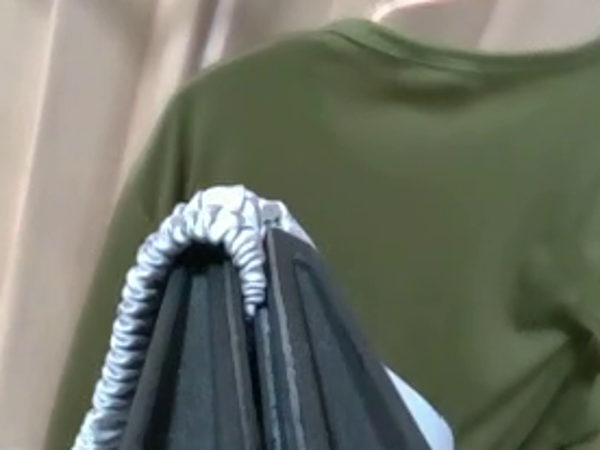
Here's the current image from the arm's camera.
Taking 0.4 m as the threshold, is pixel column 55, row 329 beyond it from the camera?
Yes
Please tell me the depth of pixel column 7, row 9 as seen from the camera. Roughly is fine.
0.77 m
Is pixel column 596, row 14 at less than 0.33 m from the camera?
No
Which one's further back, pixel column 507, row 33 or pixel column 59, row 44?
Pixel column 59, row 44
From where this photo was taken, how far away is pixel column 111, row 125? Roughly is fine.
0.79 m
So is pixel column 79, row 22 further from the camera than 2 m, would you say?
No
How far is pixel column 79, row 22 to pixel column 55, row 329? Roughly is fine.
0.41 m
